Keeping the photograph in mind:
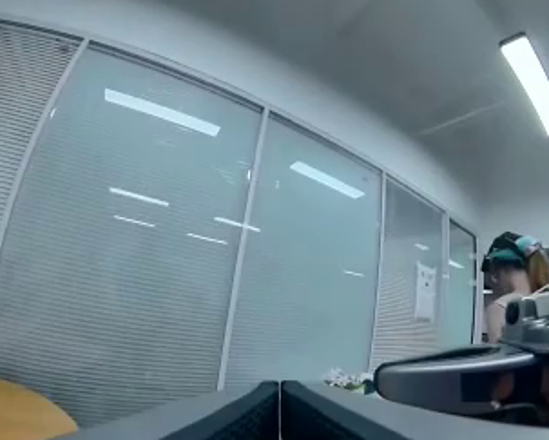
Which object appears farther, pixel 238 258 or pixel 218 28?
pixel 218 28

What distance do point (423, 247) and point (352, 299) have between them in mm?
1023

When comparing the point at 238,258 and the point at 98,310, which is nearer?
the point at 98,310

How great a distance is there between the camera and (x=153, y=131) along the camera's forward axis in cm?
129.6

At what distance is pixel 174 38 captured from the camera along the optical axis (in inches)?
57.30

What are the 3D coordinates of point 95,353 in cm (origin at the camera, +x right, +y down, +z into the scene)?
(-77.3, 55.3, 95.9)

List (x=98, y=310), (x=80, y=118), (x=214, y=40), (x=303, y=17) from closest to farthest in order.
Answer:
1. (x=98, y=310)
2. (x=80, y=118)
3. (x=214, y=40)
4. (x=303, y=17)

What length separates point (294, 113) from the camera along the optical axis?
1.789 metres

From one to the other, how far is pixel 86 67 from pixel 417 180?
104.42 inches

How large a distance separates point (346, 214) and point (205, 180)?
970 mm

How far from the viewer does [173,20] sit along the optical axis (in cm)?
146.9

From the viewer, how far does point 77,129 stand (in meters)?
1.109

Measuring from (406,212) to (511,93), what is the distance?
5.987 ft

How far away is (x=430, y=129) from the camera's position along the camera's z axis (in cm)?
261.9

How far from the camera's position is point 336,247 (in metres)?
1.723

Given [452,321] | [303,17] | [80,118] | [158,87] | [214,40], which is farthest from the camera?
[452,321]

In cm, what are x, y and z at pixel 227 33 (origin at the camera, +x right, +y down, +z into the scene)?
(-31.0, -124.1, 165.2)

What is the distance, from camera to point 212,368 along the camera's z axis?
3.909ft

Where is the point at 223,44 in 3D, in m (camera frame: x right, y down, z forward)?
(-0.323, -1.135, 1.622)

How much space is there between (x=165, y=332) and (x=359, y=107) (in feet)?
7.072

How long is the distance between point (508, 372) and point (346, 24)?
108.23 inches

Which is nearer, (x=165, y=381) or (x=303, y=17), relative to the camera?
(x=165, y=381)

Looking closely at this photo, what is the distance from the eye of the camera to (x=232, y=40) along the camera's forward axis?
5.458 feet
